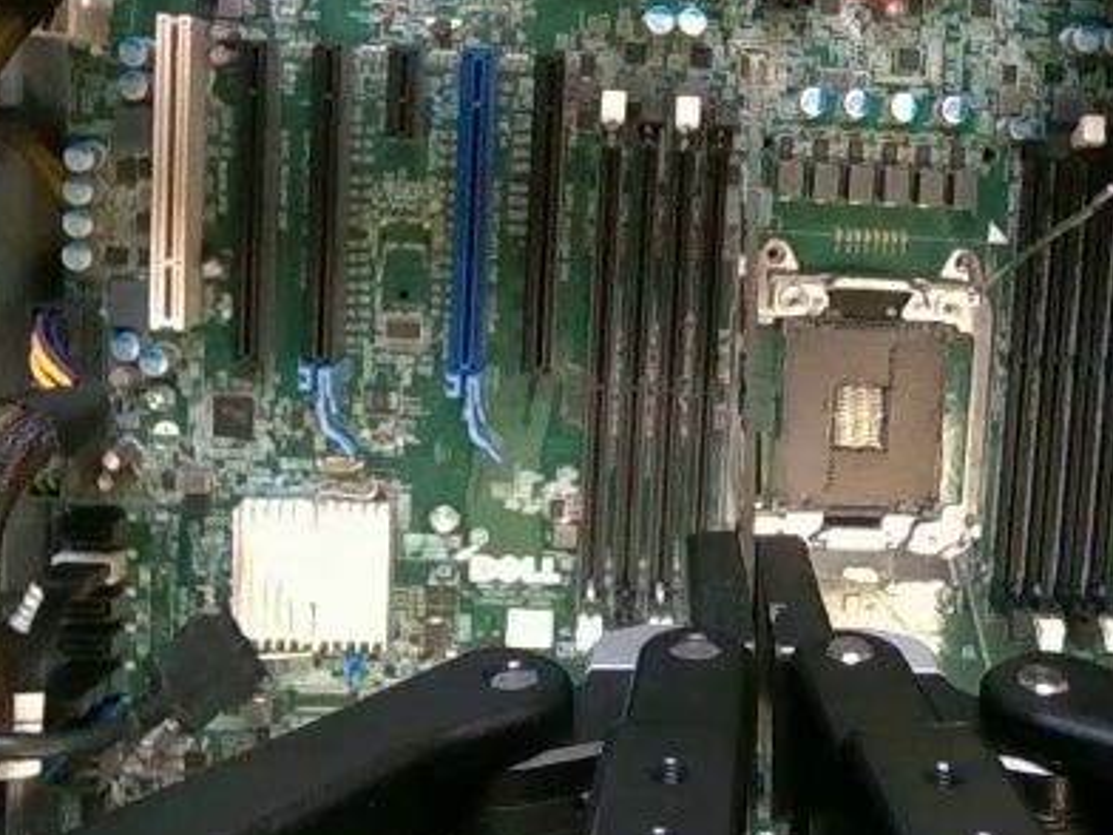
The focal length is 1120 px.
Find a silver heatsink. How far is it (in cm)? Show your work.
Pixel: (313, 572)
Endpoints: (234, 572), (393, 572)
Size in pixels = 393 − 234 = 159 px
Real size ≈ 4.5 cm
Distance from the camera = focal length × real size / size in pixels = 1120 × 4.5 / 159 = 31.7 cm
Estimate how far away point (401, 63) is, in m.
0.312
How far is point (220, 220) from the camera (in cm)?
31.9
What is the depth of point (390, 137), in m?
0.316
